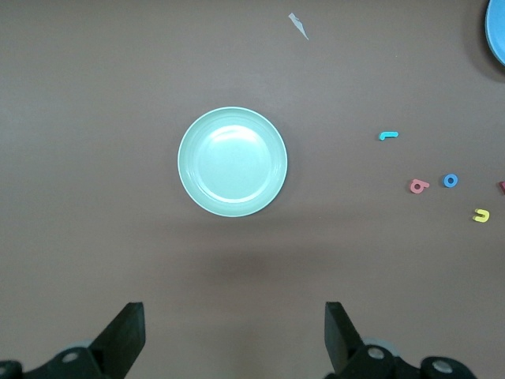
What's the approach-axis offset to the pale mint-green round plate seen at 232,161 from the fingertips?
416 mm
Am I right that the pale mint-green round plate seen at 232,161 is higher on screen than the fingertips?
yes
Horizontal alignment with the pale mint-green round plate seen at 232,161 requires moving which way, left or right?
left
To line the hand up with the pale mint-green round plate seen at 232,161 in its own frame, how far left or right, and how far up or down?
left: 33 mm, up: 85 mm
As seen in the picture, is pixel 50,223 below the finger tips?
no
